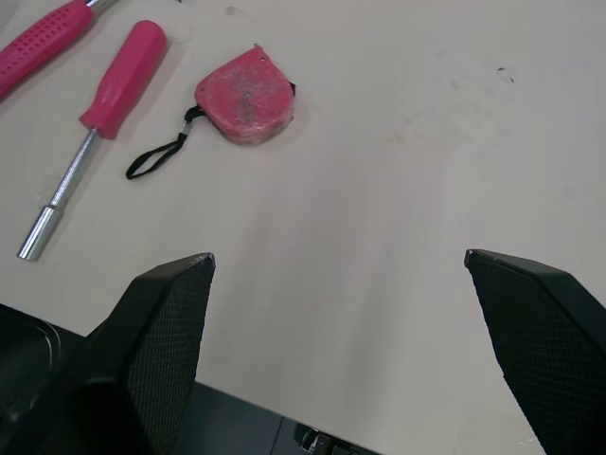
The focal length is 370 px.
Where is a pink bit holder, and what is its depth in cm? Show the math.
Position in the image: (247, 99)
Opposite edges: (127, 178), (285, 77)
Apparent span = √((285 − 127)² + (178 − 77)²) = 188 px
Real span ≈ 12.7 cm
Depth = focal length × real span / apparent span = 370 × 12.7 / 188 = 25.0 cm
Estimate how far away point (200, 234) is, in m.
0.237
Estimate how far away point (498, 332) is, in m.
0.086
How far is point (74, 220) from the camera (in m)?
0.234
